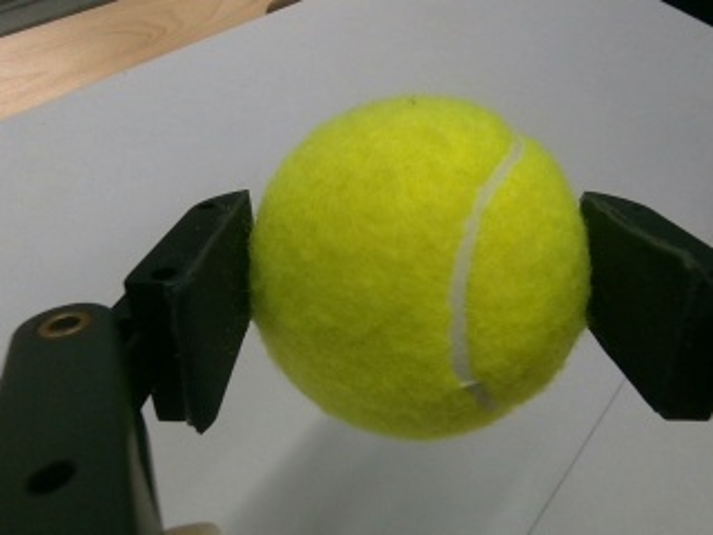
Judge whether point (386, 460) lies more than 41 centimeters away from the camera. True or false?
false
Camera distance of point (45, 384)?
6.4 centimeters
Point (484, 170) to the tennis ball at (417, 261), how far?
2.0 centimeters
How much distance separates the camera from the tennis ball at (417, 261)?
8.0 centimeters
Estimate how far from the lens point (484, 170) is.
8.3 centimeters
